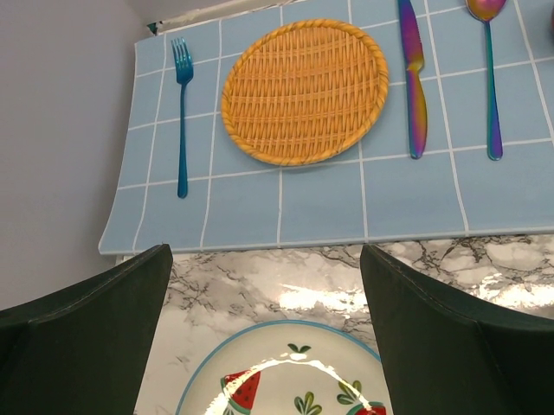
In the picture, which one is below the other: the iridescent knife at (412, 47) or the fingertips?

The fingertips.

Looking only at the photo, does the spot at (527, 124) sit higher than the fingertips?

Yes.

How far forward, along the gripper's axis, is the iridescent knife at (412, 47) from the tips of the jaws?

0.28 m.

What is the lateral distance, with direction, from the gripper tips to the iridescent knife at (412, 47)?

Right: 0.15 m.

